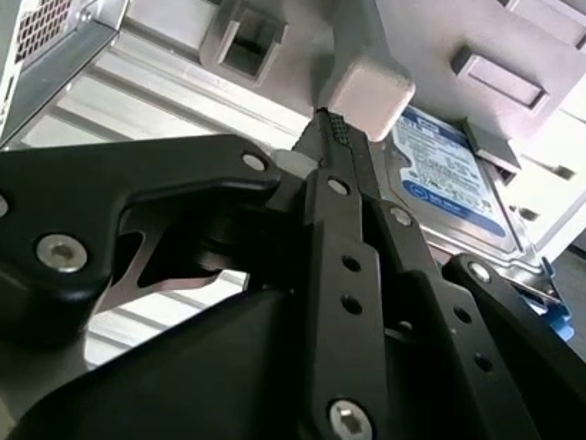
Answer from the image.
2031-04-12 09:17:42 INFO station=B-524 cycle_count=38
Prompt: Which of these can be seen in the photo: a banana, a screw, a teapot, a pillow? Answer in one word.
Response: Screw

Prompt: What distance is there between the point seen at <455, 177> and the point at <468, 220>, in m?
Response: The distance is about 0.039 meters.

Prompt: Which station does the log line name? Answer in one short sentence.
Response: The log line names station B-524.

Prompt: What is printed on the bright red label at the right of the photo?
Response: The label isn't red; it's blue and white.

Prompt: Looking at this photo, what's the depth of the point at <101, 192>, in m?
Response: It's 0.086 meters away.

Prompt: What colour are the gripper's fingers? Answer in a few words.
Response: They are black.

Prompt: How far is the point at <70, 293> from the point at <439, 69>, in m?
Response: Roughly 0.313 meters in a straight line.

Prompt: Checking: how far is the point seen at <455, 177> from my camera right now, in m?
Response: It's about 0.294 meters away.

